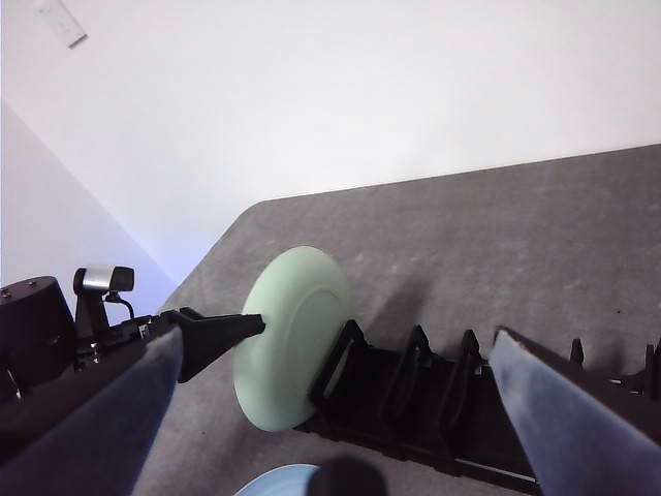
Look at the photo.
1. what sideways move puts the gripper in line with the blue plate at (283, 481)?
5.7 centimetres left
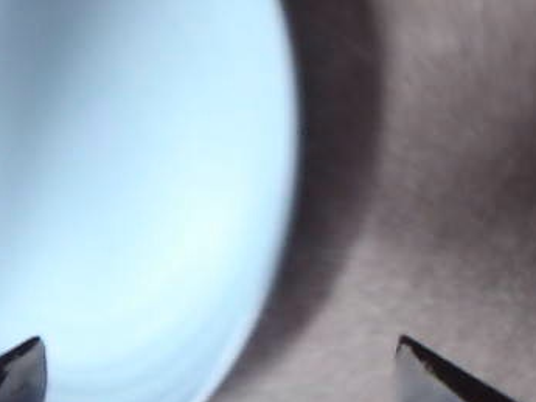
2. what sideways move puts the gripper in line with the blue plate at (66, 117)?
5.3 centimetres left
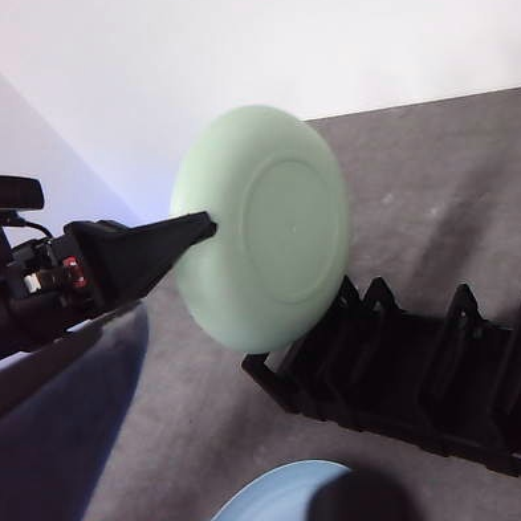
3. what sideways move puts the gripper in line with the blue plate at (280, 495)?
5.6 centimetres left
